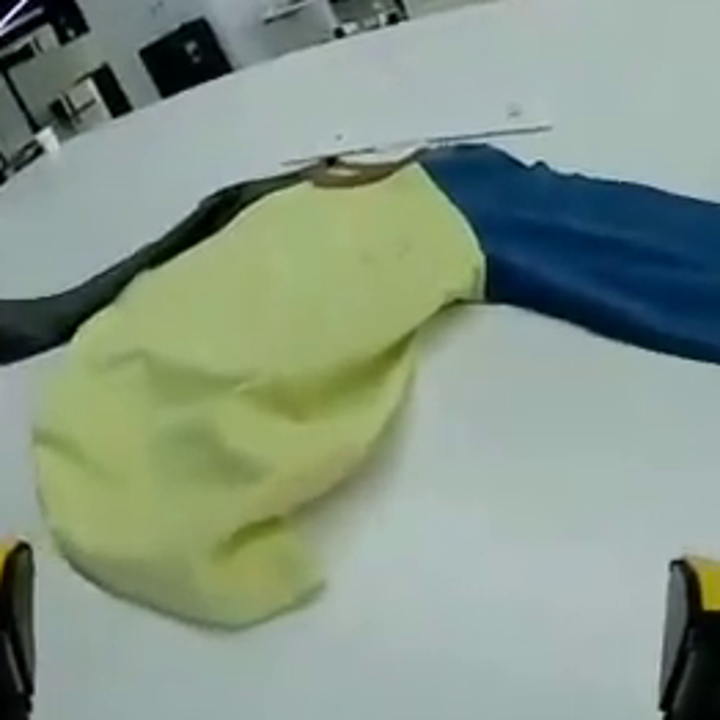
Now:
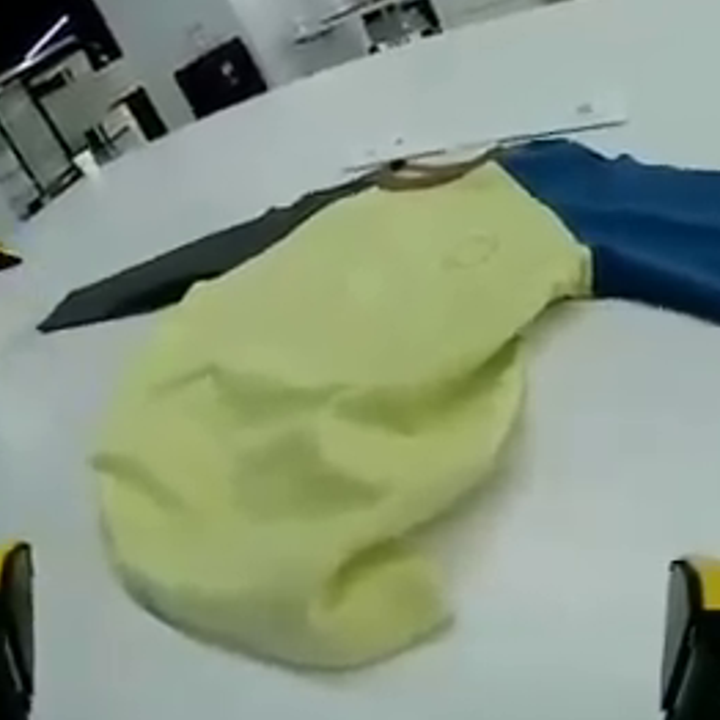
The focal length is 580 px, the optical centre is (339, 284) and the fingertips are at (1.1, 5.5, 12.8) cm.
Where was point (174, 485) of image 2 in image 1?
[99, 458]
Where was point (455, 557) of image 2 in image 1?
[326, 533]
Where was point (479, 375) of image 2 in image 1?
[370, 370]
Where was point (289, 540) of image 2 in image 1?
[191, 511]
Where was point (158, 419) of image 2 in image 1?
[92, 396]
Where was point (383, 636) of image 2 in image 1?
[264, 599]
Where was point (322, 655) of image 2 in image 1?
[211, 613]
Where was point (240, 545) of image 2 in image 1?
[151, 514]
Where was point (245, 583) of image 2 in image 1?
[152, 548]
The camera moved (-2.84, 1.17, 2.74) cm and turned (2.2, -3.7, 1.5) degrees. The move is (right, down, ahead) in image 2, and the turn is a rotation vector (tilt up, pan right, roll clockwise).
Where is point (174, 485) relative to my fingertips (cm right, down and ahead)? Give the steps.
Match in image 1: (99, 458)
Lens distortion: too large to triangulate
Depth: about 26.6 cm
Right of the camera: about -8.1 cm
Down from the camera: about 9.9 cm
From the fingertips = (right, down, depth) - fingertips = (-8.1, 9.9, 26.6) - (1.1, 5.5, 12.8) = (-9.2, 4.4, 13.8) cm
If I closed now, would that point be between the fingertips? no
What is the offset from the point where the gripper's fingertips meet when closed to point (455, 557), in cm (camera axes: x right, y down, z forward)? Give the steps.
Match in image 1: (326, 533)
Lens distortion: too large to triangulate
Depth: about 20.0 cm
Right of the camera: about 4.4 cm
Down from the camera: about 10.3 cm
From the fingertips = (right, down, depth) - fingertips = (4.4, 10.3, 20.0) - (1.1, 5.5, 12.8) = (3.3, 4.8, 7.2) cm
If I closed now, would that point be between the fingertips? no
